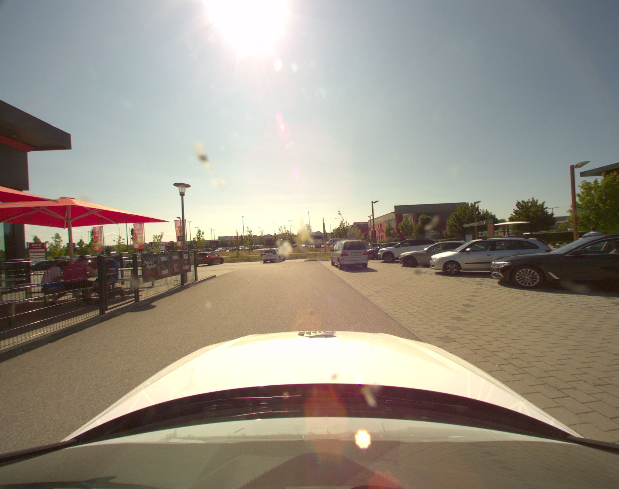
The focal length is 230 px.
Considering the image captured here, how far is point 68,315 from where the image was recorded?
5.16 m

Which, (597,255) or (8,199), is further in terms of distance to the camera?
(597,255)

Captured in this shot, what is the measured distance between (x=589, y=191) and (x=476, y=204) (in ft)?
45.8

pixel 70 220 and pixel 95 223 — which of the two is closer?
pixel 70 220

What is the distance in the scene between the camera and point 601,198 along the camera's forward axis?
14.4 metres

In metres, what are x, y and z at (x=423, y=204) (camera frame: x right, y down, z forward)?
(33.96, -11.71, 71.69)

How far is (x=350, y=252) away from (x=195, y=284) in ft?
26.8

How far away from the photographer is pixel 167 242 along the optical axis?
77.3 m

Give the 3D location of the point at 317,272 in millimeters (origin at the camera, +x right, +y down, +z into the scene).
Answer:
(221, 1620, 12939)

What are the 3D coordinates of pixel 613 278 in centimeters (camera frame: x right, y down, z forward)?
(749, 86, 578)

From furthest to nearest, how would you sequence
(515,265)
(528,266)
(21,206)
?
(515,265)
(528,266)
(21,206)

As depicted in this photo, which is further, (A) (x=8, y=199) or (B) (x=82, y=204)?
(B) (x=82, y=204)

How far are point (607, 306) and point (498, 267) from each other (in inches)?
100

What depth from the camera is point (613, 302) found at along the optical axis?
499 centimetres

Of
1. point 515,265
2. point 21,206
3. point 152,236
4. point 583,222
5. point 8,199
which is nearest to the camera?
point 8,199

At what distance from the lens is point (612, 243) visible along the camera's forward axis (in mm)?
6547

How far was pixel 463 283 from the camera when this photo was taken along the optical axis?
7.86 meters

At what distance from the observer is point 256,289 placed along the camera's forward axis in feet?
26.6

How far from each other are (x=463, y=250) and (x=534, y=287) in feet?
10.2

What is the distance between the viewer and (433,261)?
34.2 feet

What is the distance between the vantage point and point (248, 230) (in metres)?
33.5

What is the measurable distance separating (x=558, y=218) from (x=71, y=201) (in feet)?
159

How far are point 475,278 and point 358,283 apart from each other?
170 inches
